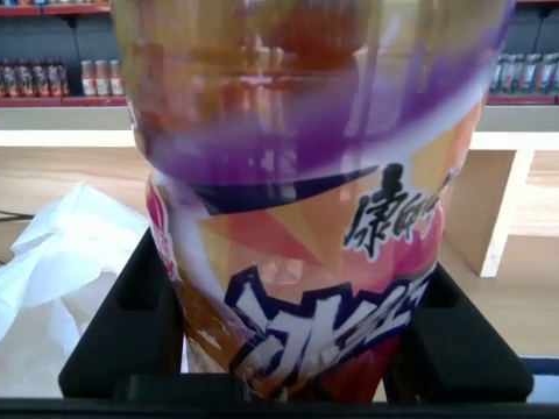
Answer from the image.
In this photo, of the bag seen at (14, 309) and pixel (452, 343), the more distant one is the bag seen at (14, 309).
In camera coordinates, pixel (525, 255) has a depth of 47.1 centimeters.
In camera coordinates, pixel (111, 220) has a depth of 30.3 centimeters.
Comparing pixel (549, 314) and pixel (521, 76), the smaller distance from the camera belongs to pixel (549, 314).
